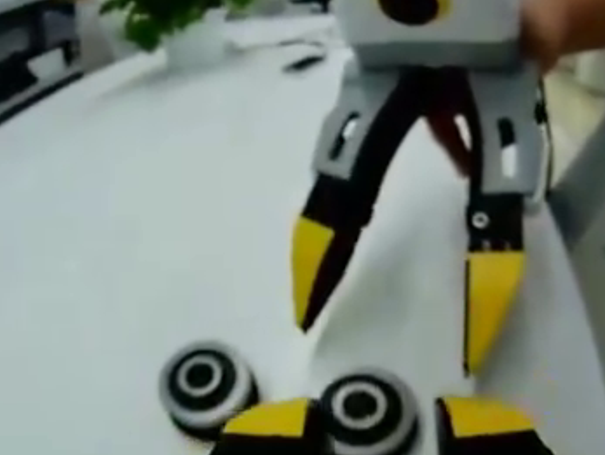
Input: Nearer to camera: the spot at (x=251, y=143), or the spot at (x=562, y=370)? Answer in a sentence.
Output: Comparing the spot at (x=251, y=143) with the spot at (x=562, y=370), the nearer to the camera is the spot at (x=562, y=370).
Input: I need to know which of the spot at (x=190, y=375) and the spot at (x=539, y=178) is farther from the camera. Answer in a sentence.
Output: Comparing how far the spot at (x=190, y=375) and the spot at (x=539, y=178) are from the camera, the farther is the spot at (x=190, y=375).
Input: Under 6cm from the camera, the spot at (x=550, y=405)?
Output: No
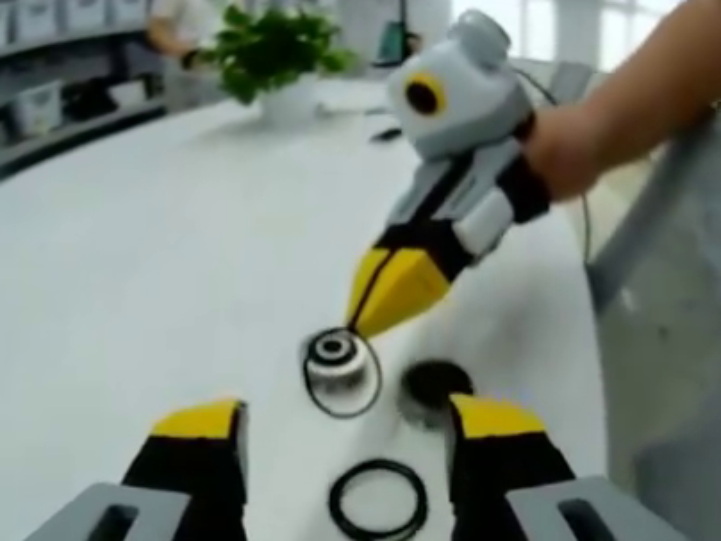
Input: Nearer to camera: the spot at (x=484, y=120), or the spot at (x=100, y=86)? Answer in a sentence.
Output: Comparing the spot at (x=484, y=120) with the spot at (x=100, y=86), the nearer to the camera is the spot at (x=484, y=120).
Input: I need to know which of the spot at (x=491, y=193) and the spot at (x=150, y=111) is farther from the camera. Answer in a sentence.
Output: Comparing how far the spot at (x=491, y=193) and the spot at (x=150, y=111) are from the camera, the farther is the spot at (x=150, y=111).
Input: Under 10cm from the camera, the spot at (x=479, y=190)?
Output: No
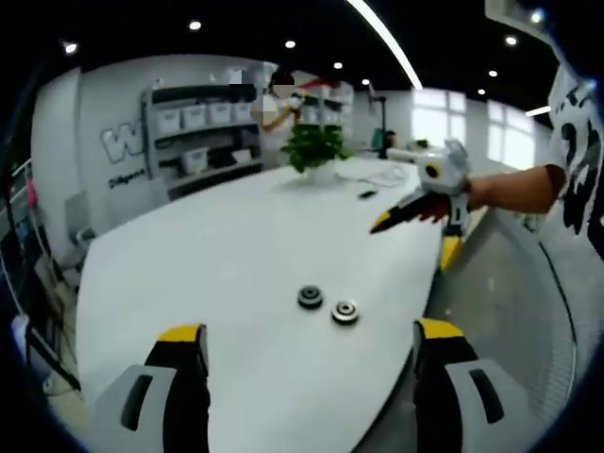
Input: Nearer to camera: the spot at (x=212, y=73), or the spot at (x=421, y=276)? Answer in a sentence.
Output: Comparing the spot at (x=212, y=73) with the spot at (x=421, y=276), the nearer to the camera is the spot at (x=421, y=276).
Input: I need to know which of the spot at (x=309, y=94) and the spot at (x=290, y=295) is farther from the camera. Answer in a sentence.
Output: Comparing how far the spot at (x=309, y=94) and the spot at (x=290, y=295) are from the camera, the farther is the spot at (x=309, y=94).
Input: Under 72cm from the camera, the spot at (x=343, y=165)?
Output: No
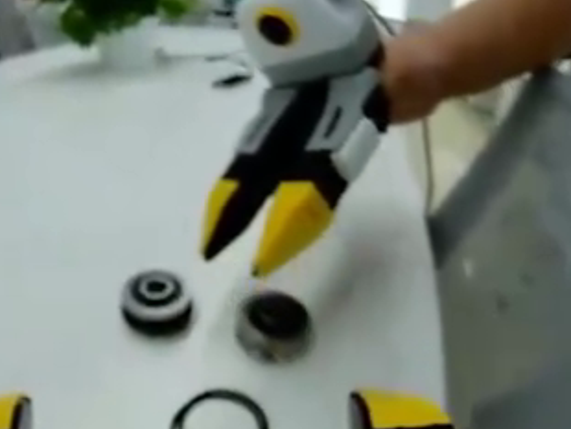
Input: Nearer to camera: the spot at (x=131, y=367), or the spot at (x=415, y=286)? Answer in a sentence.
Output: Comparing the spot at (x=131, y=367) with the spot at (x=415, y=286), the nearer to the camera is the spot at (x=131, y=367).
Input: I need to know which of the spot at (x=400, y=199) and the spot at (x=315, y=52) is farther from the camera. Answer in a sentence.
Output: Comparing how far the spot at (x=400, y=199) and the spot at (x=315, y=52) are from the camera, the farther is the spot at (x=400, y=199).
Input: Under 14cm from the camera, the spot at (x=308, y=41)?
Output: No
